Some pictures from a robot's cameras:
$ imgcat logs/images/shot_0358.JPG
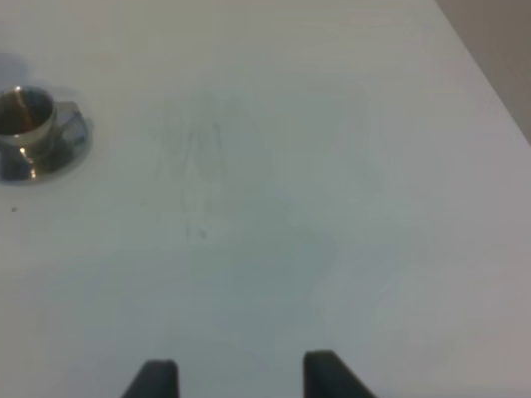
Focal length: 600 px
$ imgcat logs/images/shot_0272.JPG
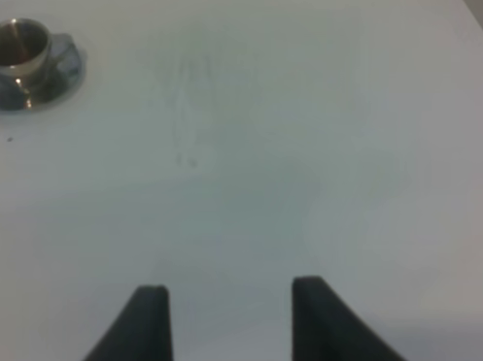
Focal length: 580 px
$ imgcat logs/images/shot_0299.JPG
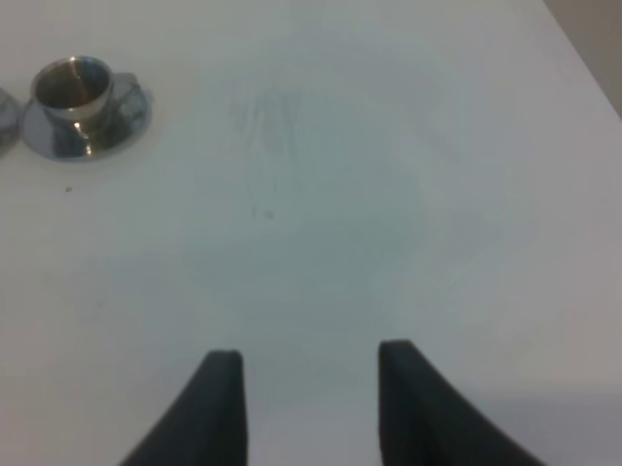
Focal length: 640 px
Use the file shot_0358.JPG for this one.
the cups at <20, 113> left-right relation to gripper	Left.
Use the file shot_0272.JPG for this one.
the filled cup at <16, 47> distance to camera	487 millimetres.
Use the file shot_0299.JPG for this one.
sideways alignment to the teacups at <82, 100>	150 millimetres left.
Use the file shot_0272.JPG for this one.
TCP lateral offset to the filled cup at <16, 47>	155 millimetres left.
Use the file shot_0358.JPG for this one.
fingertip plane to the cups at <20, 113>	388 millimetres.
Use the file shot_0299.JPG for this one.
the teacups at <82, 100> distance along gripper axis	386 millimetres.
